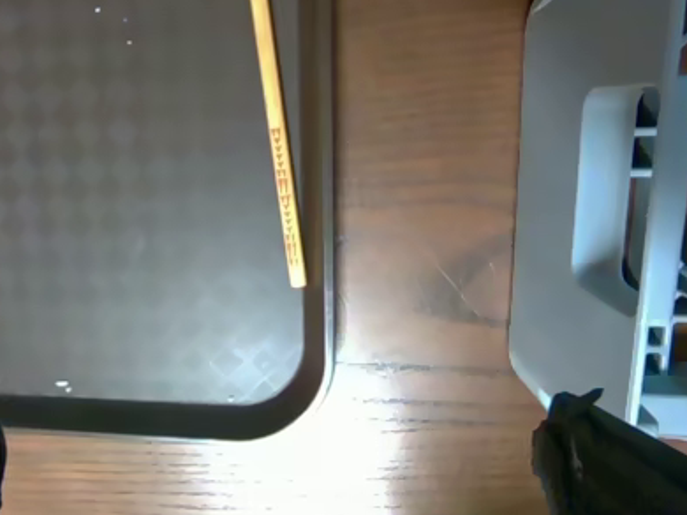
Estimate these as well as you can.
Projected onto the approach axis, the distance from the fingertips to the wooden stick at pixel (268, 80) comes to 185 mm.
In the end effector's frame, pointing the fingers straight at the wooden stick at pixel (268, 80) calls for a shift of 2 mm right and 31 mm up.
